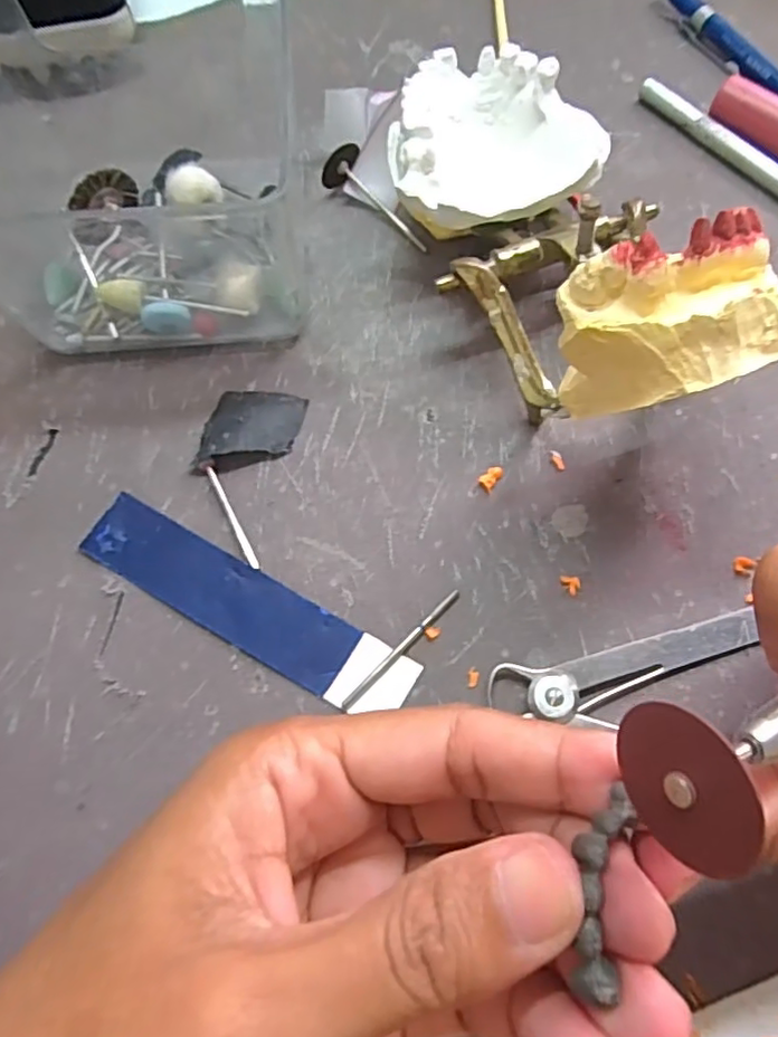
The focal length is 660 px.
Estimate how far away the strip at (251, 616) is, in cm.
18.7
